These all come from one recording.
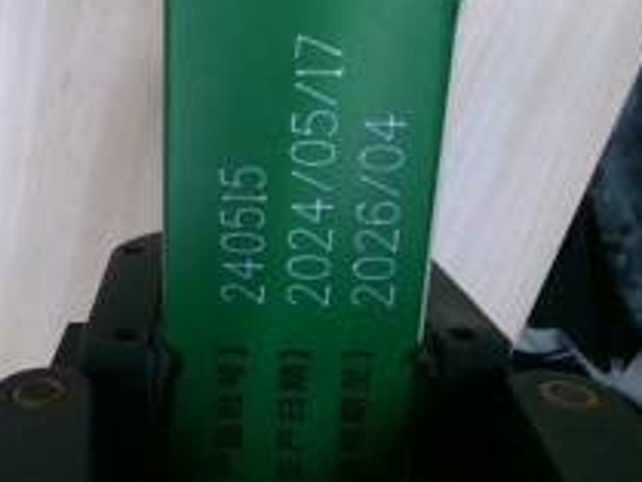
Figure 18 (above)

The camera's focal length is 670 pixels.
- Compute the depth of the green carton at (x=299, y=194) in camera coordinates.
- 73 millimetres
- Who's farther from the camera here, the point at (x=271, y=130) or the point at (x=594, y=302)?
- The point at (x=594, y=302)
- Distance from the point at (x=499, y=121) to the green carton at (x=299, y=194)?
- 173 millimetres
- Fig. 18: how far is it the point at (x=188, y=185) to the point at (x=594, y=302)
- 267 millimetres
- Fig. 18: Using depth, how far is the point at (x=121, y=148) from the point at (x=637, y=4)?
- 169 millimetres
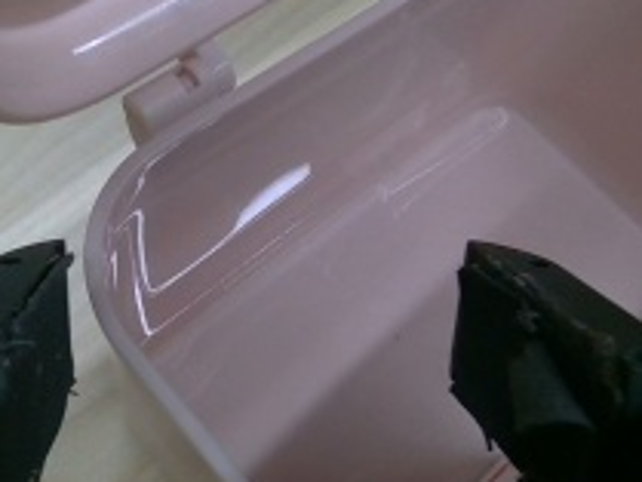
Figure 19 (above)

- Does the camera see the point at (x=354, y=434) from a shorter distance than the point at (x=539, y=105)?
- Yes
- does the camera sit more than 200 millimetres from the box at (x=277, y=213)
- Yes
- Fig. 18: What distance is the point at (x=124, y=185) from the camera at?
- 224 millimetres
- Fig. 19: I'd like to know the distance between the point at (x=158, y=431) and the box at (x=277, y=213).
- 90 millimetres
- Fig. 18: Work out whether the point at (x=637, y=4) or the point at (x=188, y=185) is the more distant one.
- The point at (x=637, y=4)
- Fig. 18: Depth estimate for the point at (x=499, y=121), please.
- 232 millimetres
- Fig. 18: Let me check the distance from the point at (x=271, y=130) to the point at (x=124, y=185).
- 166 millimetres
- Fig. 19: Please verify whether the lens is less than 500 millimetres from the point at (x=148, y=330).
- Yes
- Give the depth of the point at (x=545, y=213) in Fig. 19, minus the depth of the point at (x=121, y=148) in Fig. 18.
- 66 millimetres
